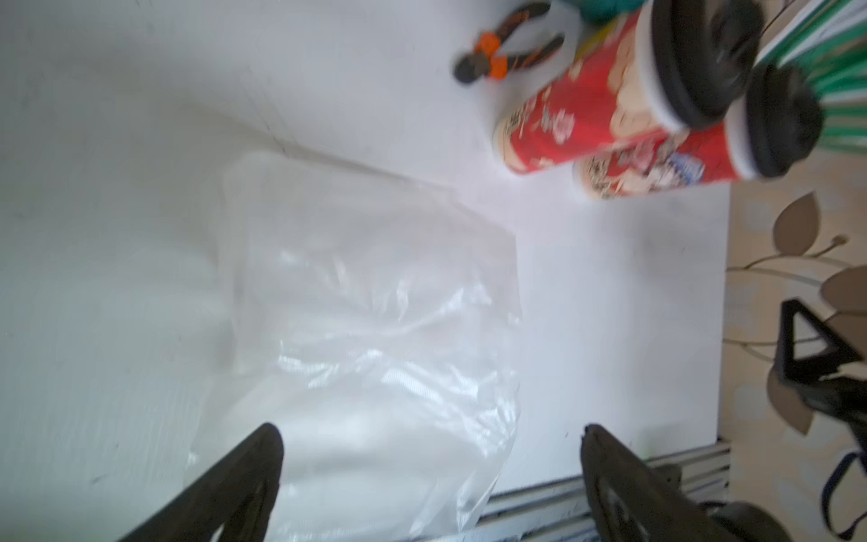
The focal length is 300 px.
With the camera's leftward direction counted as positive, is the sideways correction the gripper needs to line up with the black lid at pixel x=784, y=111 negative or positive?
negative

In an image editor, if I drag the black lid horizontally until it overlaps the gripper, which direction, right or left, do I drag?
left

